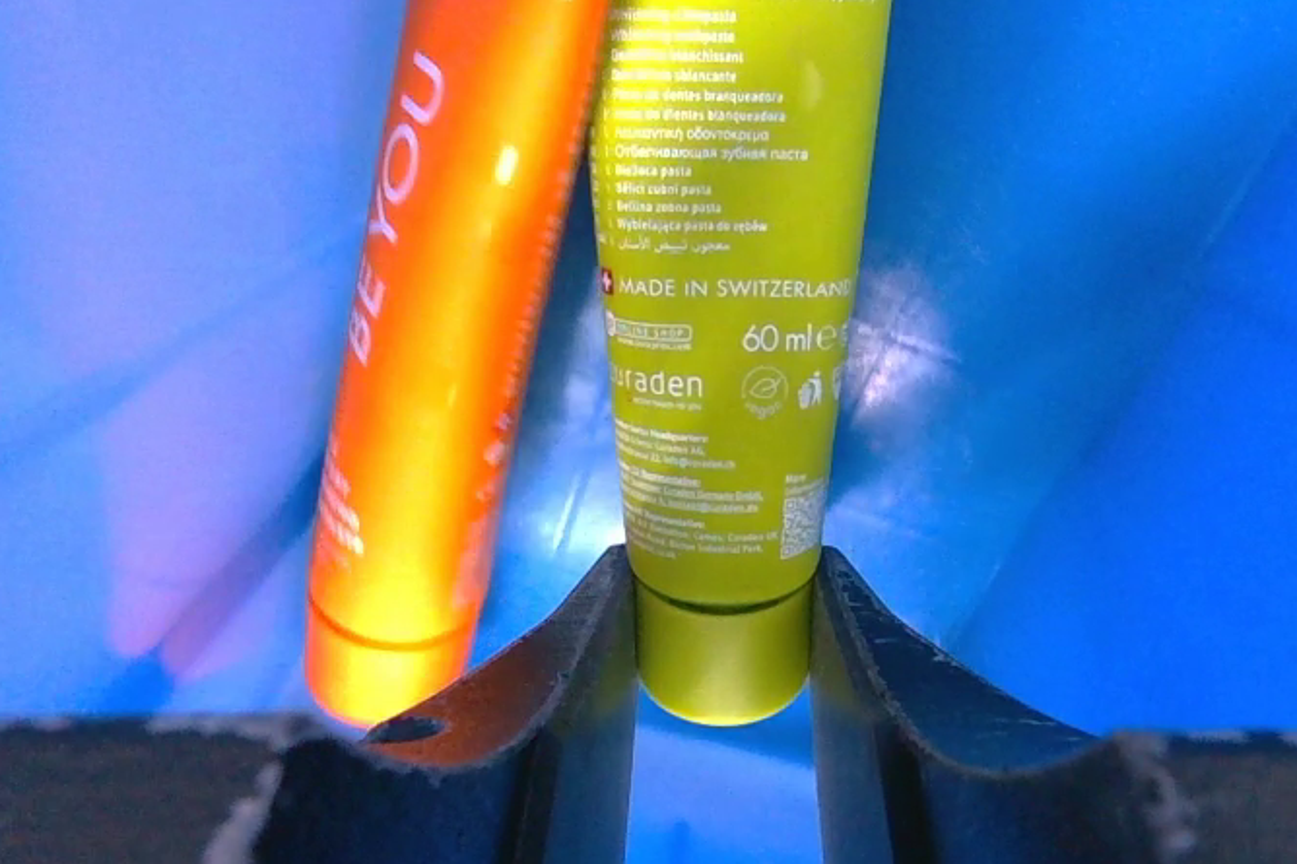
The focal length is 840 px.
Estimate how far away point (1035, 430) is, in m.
0.156
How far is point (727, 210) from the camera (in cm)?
9.9
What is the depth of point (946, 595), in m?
0.174
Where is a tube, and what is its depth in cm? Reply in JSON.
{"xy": [738, 82], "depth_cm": 9.3}
